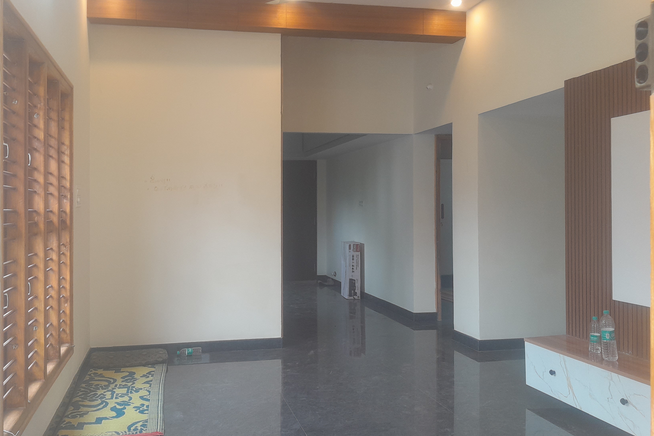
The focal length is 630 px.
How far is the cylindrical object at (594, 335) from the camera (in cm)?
376.4
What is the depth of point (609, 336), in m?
3.556
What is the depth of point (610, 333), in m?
3.556
